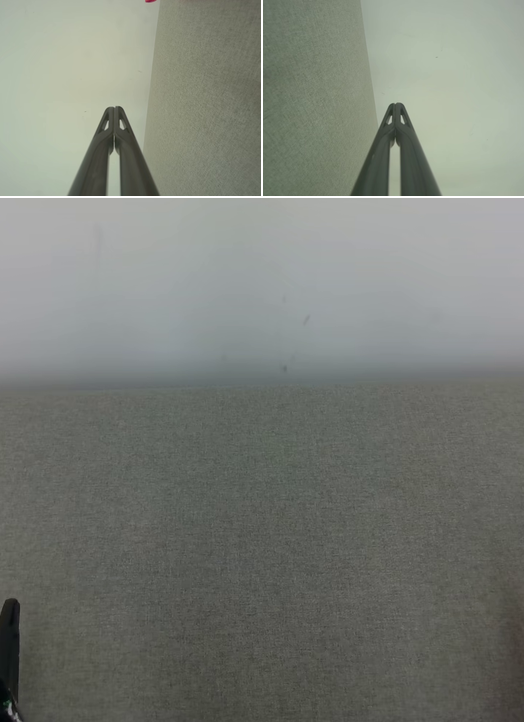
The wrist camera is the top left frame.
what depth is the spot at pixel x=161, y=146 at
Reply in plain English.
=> The distance from the camera to the spot at pixel x=161, y=146 comes out to 35.8 centimetres.
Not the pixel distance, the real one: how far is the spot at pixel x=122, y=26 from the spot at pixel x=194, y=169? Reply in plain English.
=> The distance separating the spot at pixel x=122, y=26 and the spot at pixel x=194, y=169 is roughly 45.3 centimetres.
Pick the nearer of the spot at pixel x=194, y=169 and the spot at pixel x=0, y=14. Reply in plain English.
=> Of the two, the spot at pixel x=194, y=169 and the spot at pixel x=0, y=14, the one nearest the camera is the spot at pixel x=194, y=169.
